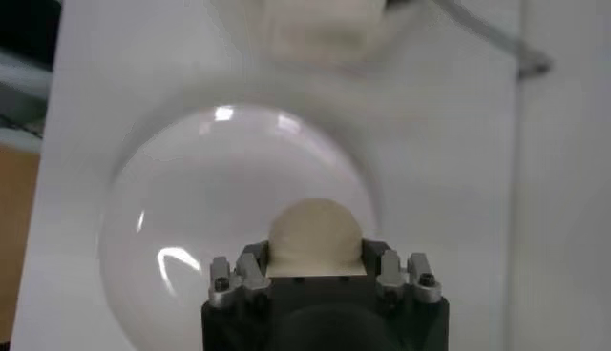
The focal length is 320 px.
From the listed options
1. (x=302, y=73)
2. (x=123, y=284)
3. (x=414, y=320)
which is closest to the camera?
(x=414, y=320)

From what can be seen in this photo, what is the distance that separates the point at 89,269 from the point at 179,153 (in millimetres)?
171

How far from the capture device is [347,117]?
1.328ft

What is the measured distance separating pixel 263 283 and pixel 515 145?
16.72 inches

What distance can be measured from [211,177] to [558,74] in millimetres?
440

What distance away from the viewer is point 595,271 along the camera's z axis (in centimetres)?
31.5

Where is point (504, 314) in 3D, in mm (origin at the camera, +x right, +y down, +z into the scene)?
(261, 176, 413)

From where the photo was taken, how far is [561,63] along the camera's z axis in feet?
1.240

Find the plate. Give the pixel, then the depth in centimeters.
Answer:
[192,206], 37.1 centimeters

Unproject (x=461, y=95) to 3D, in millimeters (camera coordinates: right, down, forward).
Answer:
(209, -116, 424)

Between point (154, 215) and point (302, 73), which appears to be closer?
point (154, 215)

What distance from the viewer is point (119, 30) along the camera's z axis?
0.378 m

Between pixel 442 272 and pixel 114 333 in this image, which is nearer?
pixel 114 333

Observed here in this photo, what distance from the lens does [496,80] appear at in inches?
17.01

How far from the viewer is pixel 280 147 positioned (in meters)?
0.377

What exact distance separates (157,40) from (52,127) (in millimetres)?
160

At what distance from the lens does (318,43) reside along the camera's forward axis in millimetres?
395

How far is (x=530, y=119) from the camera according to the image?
41.7 cm
